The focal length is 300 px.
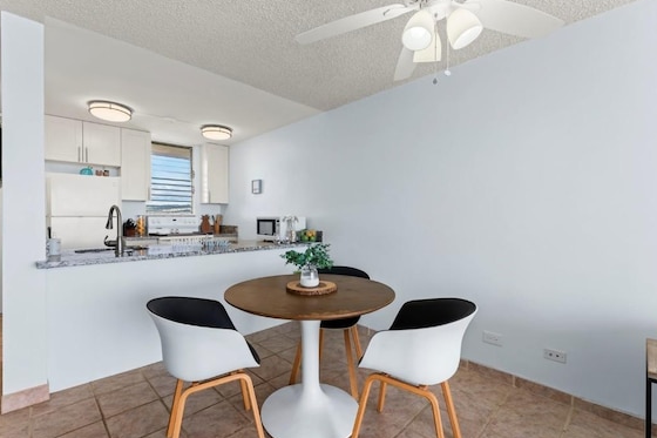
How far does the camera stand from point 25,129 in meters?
1.78

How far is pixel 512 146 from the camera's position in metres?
2.32

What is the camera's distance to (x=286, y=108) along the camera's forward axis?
11.6ft

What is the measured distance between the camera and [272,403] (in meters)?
1.86

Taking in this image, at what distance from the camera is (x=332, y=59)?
2.45 metres

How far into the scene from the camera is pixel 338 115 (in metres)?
3.51

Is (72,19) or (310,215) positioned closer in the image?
(72,19)

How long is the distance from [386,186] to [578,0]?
1.74 meters

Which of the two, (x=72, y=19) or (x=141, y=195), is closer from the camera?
(x=72, y=19)

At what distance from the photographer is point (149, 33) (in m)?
2.01

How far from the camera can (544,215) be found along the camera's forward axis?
218cm

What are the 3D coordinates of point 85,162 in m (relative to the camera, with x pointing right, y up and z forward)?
(-3.19, 0.74, 3.77)

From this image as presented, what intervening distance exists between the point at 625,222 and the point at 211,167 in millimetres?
4934

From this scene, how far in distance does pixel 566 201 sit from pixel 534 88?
2.68 ft

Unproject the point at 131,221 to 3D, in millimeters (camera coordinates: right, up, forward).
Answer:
(-2999, -35, 4415)

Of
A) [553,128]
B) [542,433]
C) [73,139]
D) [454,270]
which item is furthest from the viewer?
[73,139]

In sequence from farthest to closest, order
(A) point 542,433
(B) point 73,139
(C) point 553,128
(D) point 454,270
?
(B) point 73,139 → (D) point 454,270 → (C) point 553,128 → (A) point 542,433

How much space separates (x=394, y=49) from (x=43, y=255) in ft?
9.22

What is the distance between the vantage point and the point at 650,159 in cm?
186

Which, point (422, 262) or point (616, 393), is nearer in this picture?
point (616, 393)

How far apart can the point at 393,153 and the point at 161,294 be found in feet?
7.97

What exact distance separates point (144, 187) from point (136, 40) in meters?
2.73

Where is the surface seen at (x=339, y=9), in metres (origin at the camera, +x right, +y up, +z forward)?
(0.06, 1.26, 1.86)
